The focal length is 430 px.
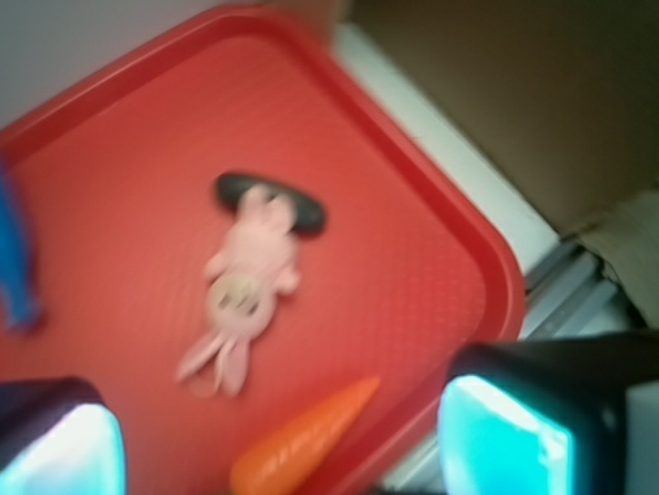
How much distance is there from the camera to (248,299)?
0.220 m

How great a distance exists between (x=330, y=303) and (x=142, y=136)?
0.155 m

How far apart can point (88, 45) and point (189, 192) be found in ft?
0.372

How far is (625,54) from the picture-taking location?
7.31 inches

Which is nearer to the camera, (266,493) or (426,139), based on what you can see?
(266,493)

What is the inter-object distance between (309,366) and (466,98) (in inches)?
7.32

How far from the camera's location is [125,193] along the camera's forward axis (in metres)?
0.246

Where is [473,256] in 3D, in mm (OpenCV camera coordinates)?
(85, 5, 262)

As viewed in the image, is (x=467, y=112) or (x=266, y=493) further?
(x=467, y=112)

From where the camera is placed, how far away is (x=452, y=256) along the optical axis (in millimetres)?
262

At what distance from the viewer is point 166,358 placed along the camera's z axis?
225 millimetres

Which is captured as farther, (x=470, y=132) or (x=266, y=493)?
(x=470, y=132)

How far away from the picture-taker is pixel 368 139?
0.896 feet

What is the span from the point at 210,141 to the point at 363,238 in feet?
0.365

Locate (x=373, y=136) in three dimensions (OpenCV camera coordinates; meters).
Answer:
(0.028, -0.069, 0.270)

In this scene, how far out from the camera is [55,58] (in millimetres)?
235

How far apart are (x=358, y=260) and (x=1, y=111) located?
0.237 metres

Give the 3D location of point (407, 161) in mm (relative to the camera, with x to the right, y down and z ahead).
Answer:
(47, -52, 263)

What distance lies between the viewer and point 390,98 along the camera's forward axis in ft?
0.942

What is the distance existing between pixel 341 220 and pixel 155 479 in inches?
6.76

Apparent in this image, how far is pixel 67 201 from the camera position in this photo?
0.787 feet
